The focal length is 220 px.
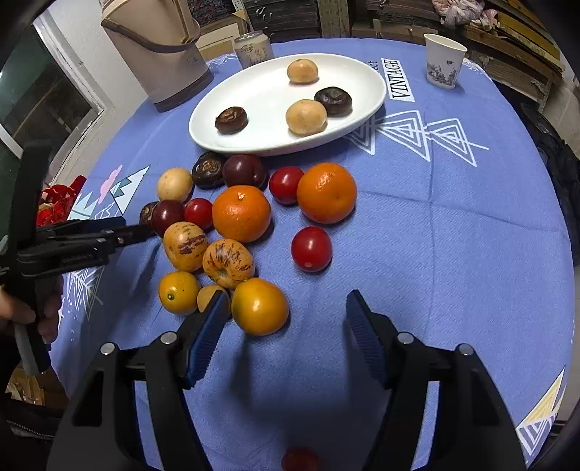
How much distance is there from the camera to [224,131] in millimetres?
257

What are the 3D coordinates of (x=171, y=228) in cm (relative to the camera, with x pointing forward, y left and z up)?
(17.2, 9.8, 0.9)

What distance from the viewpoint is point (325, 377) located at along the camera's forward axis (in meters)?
0.132

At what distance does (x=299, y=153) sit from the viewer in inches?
8.74

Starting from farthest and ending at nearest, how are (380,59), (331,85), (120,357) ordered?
1. (380,59)
2. (331,85)
3. (120,357)

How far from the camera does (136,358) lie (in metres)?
0.065

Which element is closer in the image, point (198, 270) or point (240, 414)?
point (240, 414)

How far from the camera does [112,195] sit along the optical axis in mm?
298

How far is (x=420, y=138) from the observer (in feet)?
0.643

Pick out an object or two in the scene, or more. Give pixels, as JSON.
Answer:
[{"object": "paper cup", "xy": [442, 60]}, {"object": "stray red tomato", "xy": [299, 459]}, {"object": "beige jug", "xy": [159, 54]}, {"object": "white plate", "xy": [254, 141]}]

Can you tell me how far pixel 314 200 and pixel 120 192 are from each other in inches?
13.08

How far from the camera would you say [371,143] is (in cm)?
20.8

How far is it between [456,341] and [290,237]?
0.160 m

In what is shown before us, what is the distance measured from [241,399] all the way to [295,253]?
0.121 m

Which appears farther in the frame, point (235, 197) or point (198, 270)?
point (198, 270)

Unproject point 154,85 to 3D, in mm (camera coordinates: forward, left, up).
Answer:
(328, 282, 327)

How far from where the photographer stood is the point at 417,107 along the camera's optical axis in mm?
218

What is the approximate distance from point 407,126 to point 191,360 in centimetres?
28.6
